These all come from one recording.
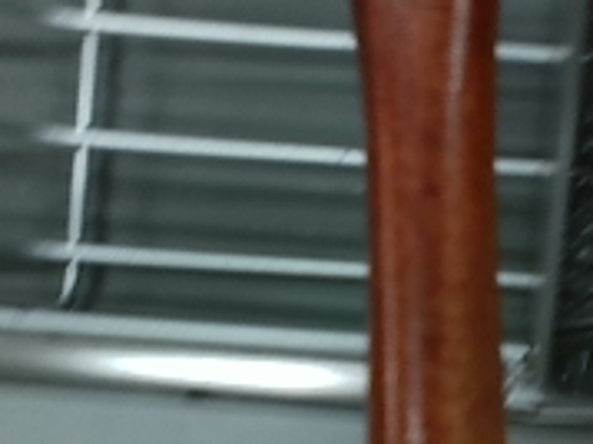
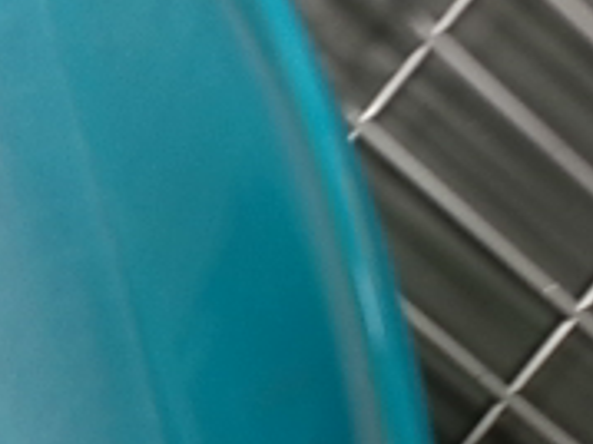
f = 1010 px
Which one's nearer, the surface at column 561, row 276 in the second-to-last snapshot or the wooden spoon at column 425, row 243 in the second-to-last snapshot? wooden spoon at column 425, row 243 in the second-to-last snapshot
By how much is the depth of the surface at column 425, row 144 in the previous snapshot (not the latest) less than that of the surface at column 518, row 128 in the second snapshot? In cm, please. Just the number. 21.5
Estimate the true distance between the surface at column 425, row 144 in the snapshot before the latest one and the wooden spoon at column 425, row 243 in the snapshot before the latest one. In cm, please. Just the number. 0.8
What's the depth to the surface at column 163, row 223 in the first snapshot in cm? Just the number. 29.6
